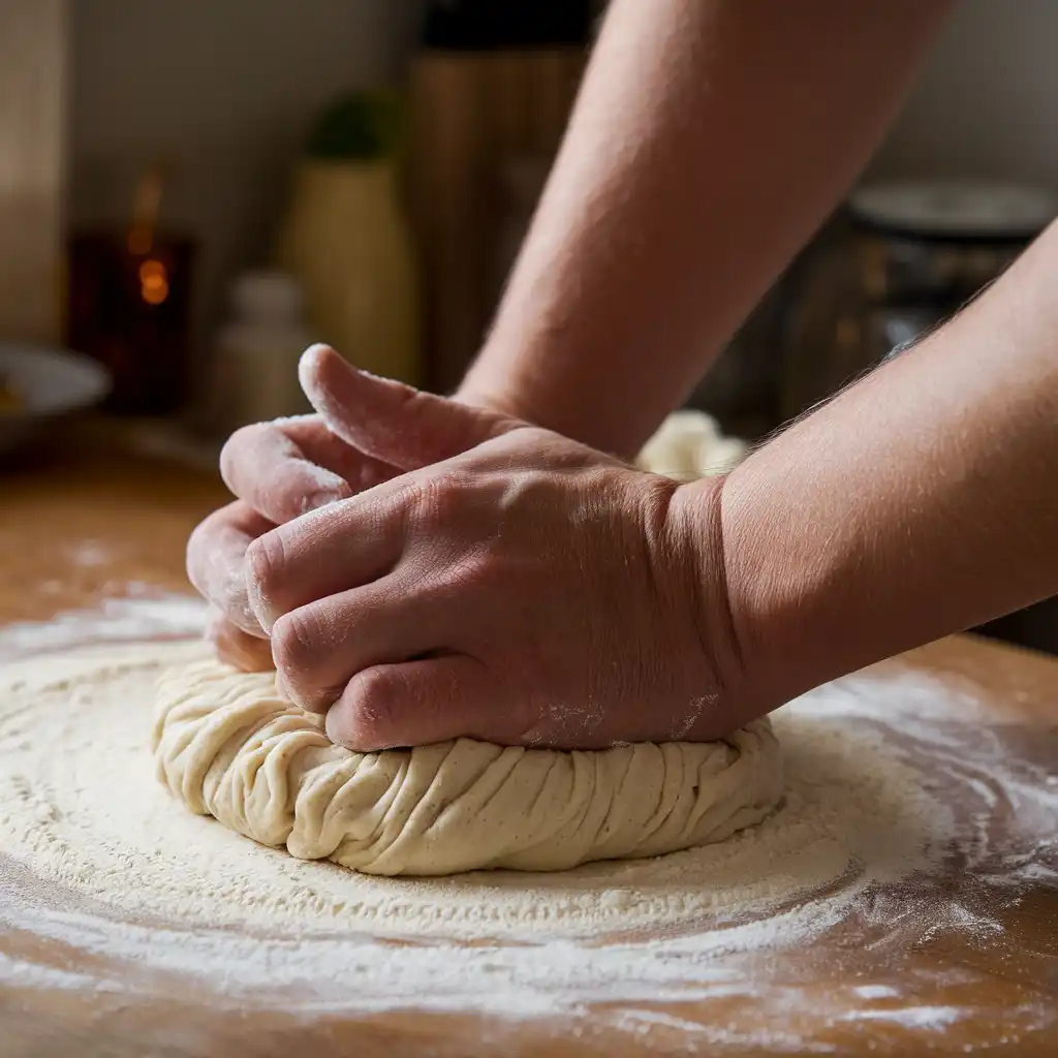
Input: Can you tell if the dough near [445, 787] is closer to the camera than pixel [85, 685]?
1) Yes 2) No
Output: 1
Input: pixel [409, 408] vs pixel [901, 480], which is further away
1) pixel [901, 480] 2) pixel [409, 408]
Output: 2
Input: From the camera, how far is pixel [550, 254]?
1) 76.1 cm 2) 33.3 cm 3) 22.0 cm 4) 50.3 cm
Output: 1
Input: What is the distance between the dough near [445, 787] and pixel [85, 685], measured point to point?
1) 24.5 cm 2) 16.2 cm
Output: 2
